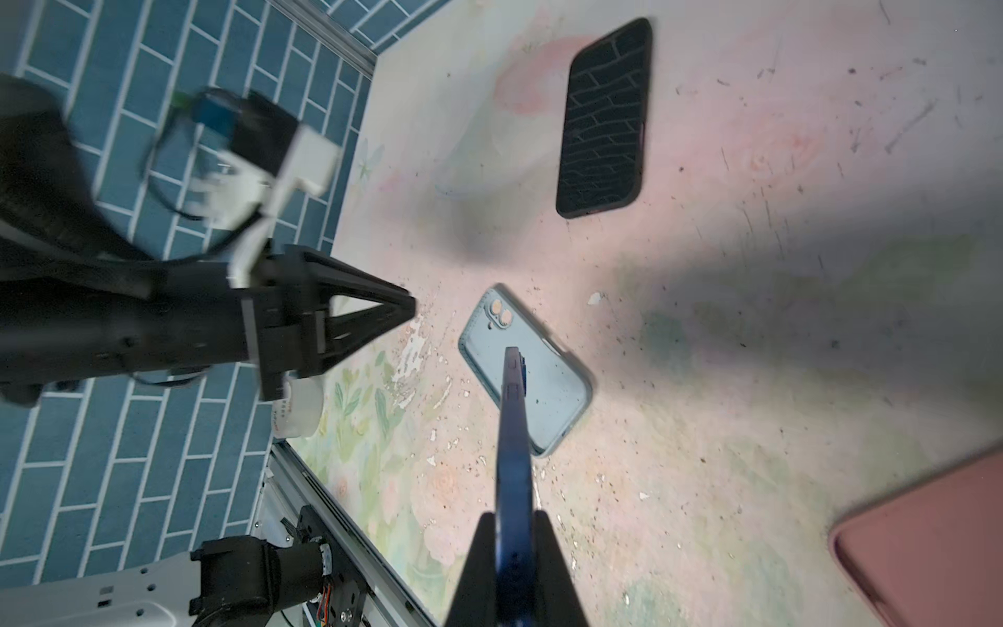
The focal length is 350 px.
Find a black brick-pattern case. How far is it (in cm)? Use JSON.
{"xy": [605, 118], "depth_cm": 29.6}
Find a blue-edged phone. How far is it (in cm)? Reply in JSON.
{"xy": [512, 434], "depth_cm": 8.4}
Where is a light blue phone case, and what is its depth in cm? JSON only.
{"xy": [548, 391], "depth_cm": 29.8}
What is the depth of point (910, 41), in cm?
18.7
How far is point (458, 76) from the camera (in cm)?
47.9
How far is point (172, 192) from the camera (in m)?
0.536
